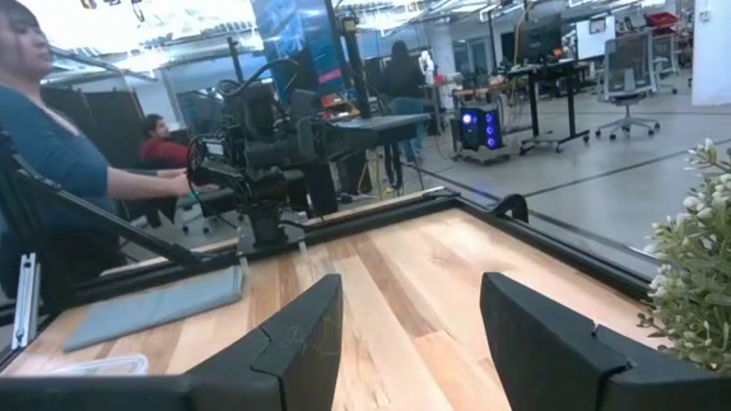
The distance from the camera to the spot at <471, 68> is 4.86 m.
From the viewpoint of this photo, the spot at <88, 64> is 4.06 m away.
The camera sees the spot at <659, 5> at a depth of 4.64 m.
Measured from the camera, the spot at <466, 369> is 0.36 m away.
